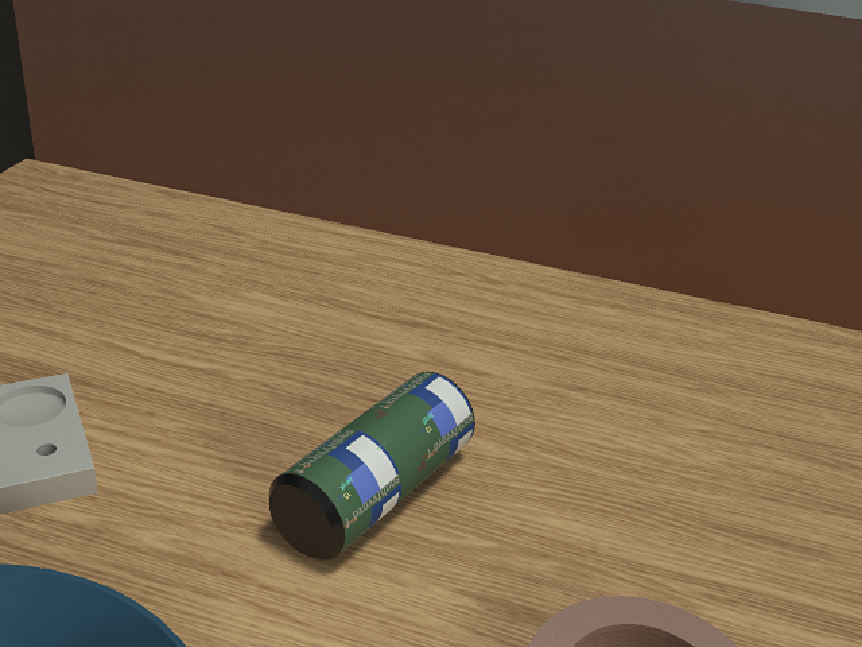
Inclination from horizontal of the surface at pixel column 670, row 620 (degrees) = 0
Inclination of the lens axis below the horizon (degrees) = 32
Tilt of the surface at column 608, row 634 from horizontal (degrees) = 89
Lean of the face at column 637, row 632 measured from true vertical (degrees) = 0
